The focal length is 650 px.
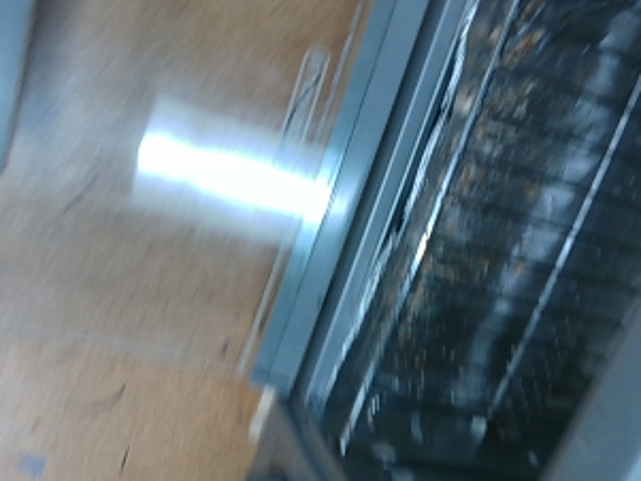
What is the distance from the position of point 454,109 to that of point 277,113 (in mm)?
112

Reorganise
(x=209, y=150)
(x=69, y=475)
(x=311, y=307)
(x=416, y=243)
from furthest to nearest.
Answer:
(x=69, y=475) → (x=209, y=150) → (x=311, y=307) → (x=416, y=243)

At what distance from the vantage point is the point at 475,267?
0.347 meters

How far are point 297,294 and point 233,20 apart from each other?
0.474ft

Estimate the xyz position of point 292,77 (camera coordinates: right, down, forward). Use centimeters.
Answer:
(-1.5, -8.9, 35.5)

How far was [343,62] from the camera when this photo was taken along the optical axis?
0.964 ft

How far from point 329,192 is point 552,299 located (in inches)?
5.77

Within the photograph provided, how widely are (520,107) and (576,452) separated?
18.3 centimetres

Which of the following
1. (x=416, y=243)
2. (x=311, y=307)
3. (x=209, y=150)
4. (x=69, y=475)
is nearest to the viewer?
(x=416, y=243)

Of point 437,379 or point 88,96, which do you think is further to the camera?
point 437,379

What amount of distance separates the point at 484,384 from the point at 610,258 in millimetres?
99

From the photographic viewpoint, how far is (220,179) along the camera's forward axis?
14.38 inches

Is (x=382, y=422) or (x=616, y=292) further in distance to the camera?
(x=616, y=292)

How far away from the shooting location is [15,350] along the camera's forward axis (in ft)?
1.222

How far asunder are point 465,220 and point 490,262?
0.100 feet

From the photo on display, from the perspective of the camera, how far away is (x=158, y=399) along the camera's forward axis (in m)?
0.406

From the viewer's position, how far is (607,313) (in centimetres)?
37.3

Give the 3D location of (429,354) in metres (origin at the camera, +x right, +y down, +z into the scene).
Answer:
(0.060, 0.063, 0.359)

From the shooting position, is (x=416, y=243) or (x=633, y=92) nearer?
(x=416, y=243)

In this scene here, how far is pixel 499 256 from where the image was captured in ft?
1.143

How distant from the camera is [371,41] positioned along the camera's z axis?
0.291 meters

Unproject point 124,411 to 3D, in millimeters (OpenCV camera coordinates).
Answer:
(-120, 105, 403)

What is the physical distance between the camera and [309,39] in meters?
0.350
